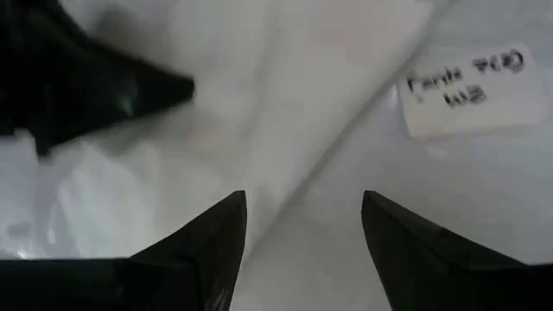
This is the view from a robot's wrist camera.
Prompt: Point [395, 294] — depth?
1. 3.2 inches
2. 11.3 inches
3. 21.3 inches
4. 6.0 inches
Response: 1

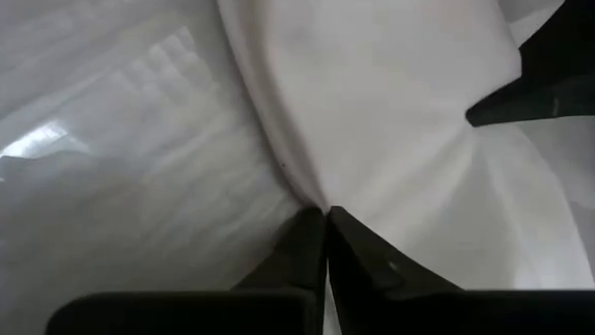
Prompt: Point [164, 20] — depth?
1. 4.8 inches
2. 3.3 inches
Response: 2

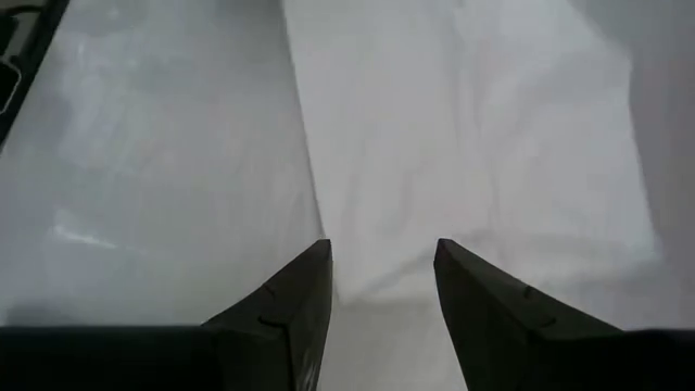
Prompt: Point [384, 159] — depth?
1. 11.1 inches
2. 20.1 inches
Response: 1

